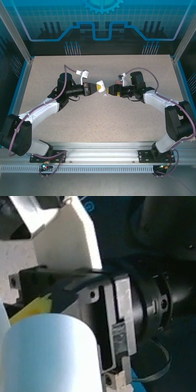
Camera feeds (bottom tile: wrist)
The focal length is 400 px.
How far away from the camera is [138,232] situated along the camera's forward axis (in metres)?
0.250

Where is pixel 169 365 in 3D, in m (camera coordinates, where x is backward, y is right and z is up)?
(-0.745, 0.127, -0.130)

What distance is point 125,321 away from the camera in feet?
0.643

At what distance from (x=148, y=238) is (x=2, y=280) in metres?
0.335

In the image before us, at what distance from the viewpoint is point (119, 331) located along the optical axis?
19.1 centimetres

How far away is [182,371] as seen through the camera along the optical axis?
0.757 metres

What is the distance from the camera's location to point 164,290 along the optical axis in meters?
0.249

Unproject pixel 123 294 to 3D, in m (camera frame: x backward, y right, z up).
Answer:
(-0.192, 0.012, 0.000)

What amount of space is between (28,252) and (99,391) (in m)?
0.580

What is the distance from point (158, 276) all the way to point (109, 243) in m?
0.486

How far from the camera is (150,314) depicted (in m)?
0.236

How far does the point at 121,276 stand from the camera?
0.624ft

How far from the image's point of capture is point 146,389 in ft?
2.577

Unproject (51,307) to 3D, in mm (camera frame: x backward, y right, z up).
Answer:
(-164, -19, -6)

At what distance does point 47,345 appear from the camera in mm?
76
